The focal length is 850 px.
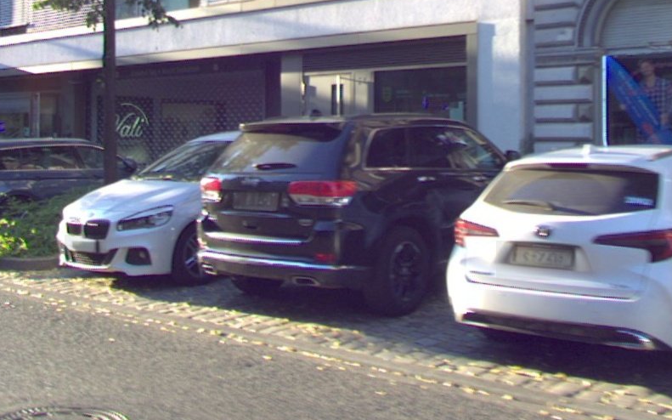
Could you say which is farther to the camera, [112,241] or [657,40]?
[657,40]

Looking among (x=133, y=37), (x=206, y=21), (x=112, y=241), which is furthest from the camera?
(x=133, y=37)

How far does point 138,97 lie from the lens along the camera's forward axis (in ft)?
75.9

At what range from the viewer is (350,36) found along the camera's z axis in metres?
14.8

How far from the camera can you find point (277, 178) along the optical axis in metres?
7.05

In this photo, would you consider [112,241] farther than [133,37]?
No

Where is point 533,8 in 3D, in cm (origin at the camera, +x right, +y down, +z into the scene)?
(304, -301, 1286)

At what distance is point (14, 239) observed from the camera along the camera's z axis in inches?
409

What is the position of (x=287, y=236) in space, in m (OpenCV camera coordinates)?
(-0.41, 0.21, 7.07)

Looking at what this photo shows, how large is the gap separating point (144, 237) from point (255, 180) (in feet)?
6.03

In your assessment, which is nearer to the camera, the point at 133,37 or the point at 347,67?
the point at 347,67

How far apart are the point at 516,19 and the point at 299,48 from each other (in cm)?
446

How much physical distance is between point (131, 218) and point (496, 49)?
273 inches

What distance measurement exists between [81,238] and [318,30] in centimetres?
781

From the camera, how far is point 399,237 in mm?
7272

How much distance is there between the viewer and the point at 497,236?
5565mm

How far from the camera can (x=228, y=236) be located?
7.22 metres

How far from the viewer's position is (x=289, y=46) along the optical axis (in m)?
15.7

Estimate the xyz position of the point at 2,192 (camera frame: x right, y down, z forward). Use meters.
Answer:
(-4.61, -0.24, 11.65)

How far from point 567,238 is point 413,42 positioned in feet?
30.8

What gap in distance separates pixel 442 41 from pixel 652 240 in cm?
919

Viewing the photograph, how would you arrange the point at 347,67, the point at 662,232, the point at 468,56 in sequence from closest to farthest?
the point at 662,232, the point at 468,56, the point at 347,67

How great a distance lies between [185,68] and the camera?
62.0ft
